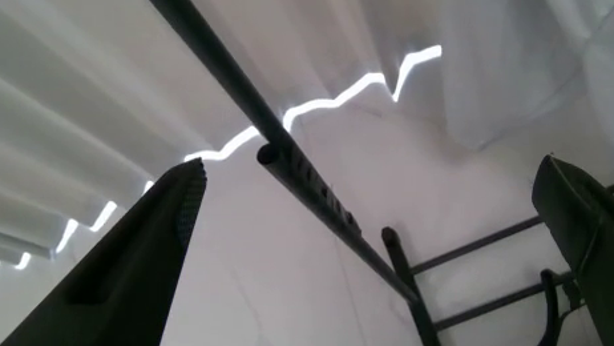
The spot at (449,201) vs the spot at (243,177): is the first one farther from the camera? Write 1 for yes and 0 for no.
Answer: 0
Given the spot at (608,76) and the spot at (255,330), return the one farther from the camera. Use a full sentence.
Answer: Checking the spot at (608,76) against the spot at (255,330), the farther from the camera turns out to be the spot at (255,330).
Compute the norm of the vector from the spot at (332,139) to the spot at (449,201). (in inches) Use a full sentence.
Answer: Measured in 3D, the distance from the spot at (332,139) to the spot at (449,201) is 16.3 inches.
How far from the spot at (243,177) is the spot at (255,330)? (in inches) Use a full sentence.
Answer: Taking depth into account, the spot at (255,330) and the spot at (243,177) are 18.6 inches apart.
